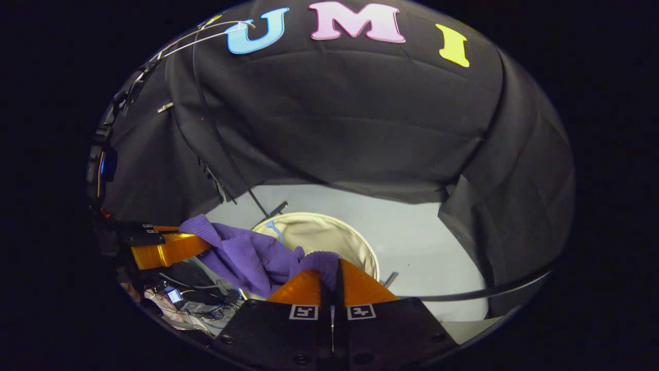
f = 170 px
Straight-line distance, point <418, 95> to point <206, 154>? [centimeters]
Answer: about 120.7 centimeters
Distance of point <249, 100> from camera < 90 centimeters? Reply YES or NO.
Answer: YES
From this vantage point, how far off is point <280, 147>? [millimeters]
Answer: about 869 millimeters
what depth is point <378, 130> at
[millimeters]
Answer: about 692 millimeters
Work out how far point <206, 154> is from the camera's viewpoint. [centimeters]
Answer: about 80.9 centimeters
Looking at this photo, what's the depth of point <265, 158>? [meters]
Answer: about 0.959 meters
